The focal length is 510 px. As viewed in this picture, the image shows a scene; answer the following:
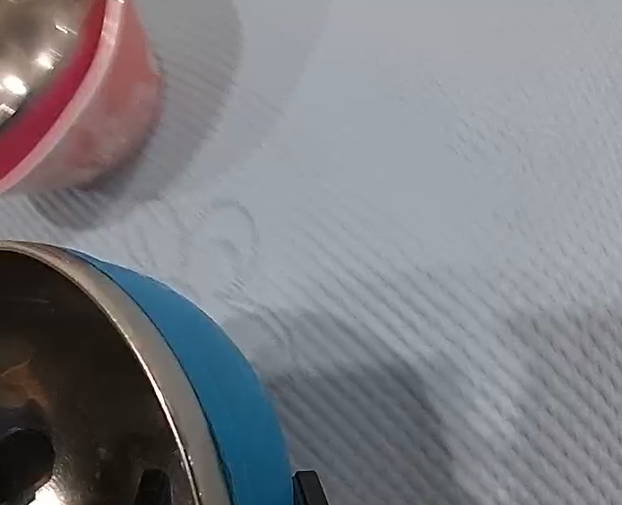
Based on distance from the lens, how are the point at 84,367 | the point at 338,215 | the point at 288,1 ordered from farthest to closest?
the point at 288,1 > the point at 338,215 > the point at 84,367

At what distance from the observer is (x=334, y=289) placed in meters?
0.17

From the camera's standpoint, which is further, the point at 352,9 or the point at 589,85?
the point at 352,9

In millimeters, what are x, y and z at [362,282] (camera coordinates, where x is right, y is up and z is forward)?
(17, -9, 166)

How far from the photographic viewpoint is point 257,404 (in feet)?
0.35

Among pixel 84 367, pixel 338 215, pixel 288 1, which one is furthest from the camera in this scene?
pixel 288 1

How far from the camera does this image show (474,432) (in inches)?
5.59

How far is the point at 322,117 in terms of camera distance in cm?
18.5

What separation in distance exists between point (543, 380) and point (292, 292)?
0.09 m

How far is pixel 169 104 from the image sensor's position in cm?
21.8

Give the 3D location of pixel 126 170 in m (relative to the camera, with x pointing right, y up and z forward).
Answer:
(-0.081, 0.039, 0.217)

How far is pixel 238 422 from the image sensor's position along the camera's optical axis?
9.8 cm

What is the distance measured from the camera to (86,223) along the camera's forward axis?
219mm

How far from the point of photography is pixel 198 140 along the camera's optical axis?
0.675ft

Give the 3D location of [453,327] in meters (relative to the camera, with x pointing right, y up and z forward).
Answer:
(0.044, -0.022, 0.152)

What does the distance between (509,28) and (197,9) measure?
146mm

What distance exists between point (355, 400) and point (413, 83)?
111 millimetres

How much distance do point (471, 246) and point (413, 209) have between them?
0.073ft

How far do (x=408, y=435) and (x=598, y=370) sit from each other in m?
0.06

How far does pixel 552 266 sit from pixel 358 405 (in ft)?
0.25

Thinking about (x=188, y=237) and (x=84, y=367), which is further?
(x=188, y=237)

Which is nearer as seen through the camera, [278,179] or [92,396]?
[92,396]

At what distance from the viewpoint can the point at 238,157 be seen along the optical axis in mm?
195
